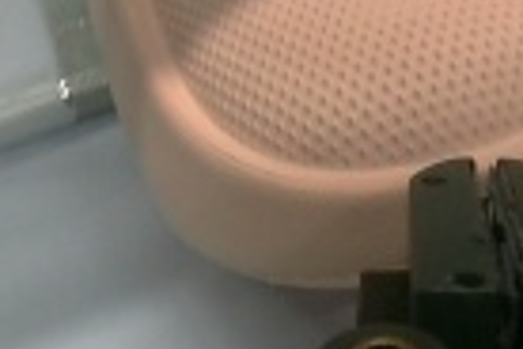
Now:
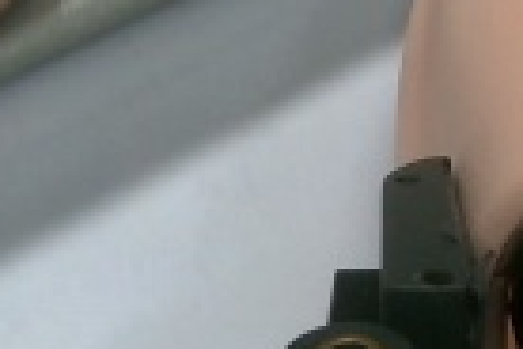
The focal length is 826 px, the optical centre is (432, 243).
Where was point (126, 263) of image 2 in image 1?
out of view
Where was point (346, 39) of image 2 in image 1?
out of view
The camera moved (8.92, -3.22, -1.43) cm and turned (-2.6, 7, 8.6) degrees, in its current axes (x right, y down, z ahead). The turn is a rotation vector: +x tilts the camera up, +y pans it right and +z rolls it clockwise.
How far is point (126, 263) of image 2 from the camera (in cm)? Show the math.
Match in image 1: out of view, so can't triangulate
Depth ≈ 18.0 cm
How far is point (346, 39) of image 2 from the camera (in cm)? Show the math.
Match in image 1: out of view, so can't triangulate
Depth ≈ 21.3 cm
